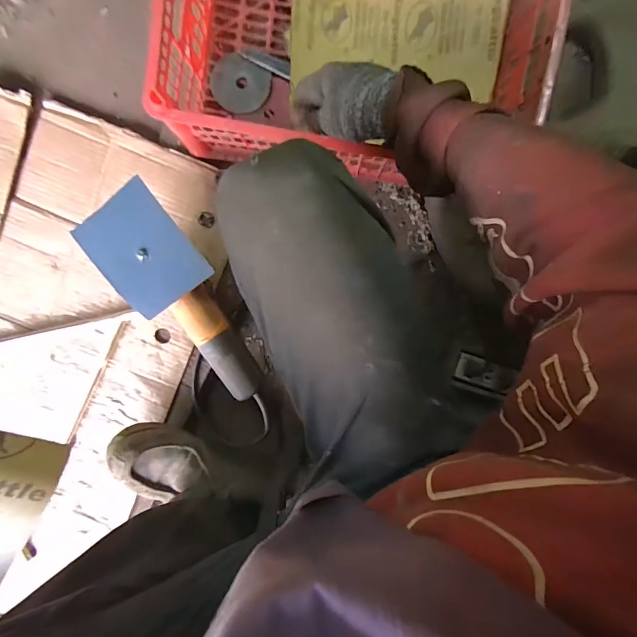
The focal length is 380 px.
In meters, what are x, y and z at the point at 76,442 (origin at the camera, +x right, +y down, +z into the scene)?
(-0.377, 0.193, 0.596)

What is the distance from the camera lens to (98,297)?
0.574 meters

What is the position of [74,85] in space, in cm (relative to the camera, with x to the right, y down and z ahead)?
(-34.7, -33.1, 54.4)

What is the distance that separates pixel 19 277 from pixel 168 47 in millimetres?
397

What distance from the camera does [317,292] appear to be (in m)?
0.297

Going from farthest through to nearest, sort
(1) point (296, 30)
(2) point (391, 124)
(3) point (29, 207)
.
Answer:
(3) point (29, 207) → (1) point (296, 30) → (2) point (391, 124)

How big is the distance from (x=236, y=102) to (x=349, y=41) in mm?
174

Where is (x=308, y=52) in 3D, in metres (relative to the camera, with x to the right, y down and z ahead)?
(-0.013, -0.354, 0.508)

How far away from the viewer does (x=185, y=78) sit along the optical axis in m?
0.481

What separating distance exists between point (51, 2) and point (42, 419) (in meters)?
0.599

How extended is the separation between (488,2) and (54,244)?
0.679 metres

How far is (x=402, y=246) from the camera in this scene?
1.986ft

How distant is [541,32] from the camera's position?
1.407 ft

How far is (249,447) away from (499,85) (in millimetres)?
625

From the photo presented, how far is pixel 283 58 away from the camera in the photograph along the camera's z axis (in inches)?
20.69

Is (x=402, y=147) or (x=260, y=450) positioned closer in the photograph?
(x=402, y=147)

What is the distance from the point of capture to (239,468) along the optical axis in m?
0.564

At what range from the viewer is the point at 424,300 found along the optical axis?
24.32 inches

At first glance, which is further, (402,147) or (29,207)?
(29,207)

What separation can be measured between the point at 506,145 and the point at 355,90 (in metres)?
0.176

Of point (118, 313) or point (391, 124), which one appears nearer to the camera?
point (391, 124)

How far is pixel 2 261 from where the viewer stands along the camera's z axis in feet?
1.857

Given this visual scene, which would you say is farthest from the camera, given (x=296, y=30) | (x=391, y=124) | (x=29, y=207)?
(x=29, y=207)
